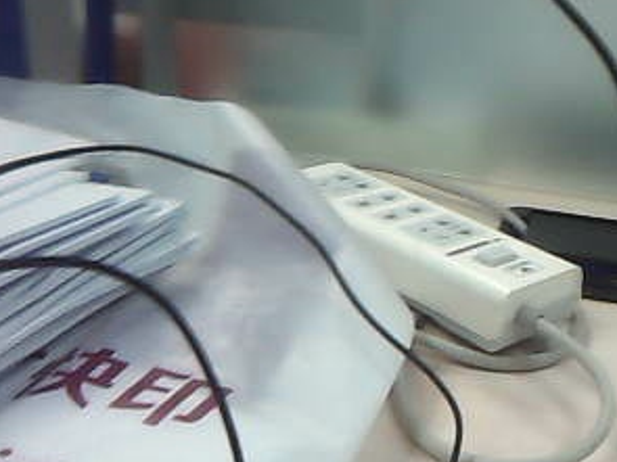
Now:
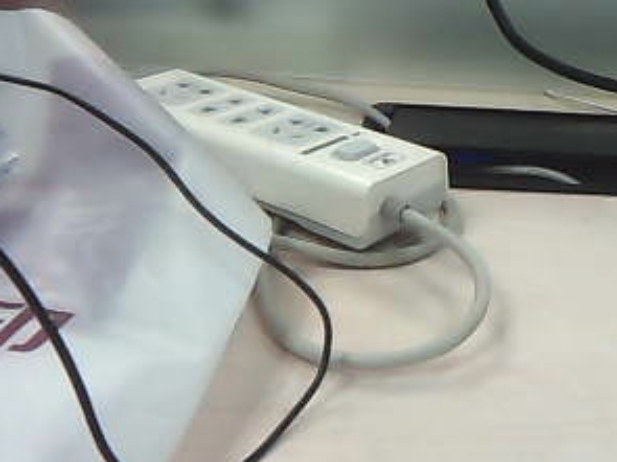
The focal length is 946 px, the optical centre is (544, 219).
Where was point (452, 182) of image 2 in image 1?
[584, 294]
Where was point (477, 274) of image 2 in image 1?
[604, 391]
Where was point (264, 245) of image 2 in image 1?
[407, 341]
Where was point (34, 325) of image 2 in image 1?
[197, 397]
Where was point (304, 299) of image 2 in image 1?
[438, 397]
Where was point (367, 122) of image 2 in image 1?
[504, 225]
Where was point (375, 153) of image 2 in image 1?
[514, 261]
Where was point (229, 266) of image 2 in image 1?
[373, 358]
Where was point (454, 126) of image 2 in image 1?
[588, 236]
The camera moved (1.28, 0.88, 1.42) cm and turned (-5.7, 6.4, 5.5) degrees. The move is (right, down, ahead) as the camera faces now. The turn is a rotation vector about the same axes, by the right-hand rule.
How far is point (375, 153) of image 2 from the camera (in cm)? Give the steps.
In image 1: (514, 261)
Lens distortion: small
Without the rotation = (514, 261) rotated by (5.7, -6.4, -5.5) degrees = (407, 175)
Parallax in x = 407 − 375 = 32 px
Pixels from centre = 407 − 544 = -137 px
Depth = (focal length × move right − pixels from centre × move ahead) / parallax = (946 × 1.28 − (-137) × 1.42) / 32 = (1210.88 − (-194.54)) / 32 = 1405.42 / 32 = 43.9 cm
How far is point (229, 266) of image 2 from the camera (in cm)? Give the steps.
In image 1: (373, 358)
Lens distortion: small
Without the rotation = (373, 358) rotated by (5.7, -6.4, -5.5) degrees = (274, 286)
Parallax in x = 274 − 229 = 45 px
Pixels from centre = 274 − 544 = -270 px
Depth = (focal length × move right − pixels from centre × move ahead) / parallax = (946 × 1.28 − (-270) × 1.42) / 45 = (1210.88 − (-383.4)) / 45 = 1594.28 / 45 = 35.4 cm
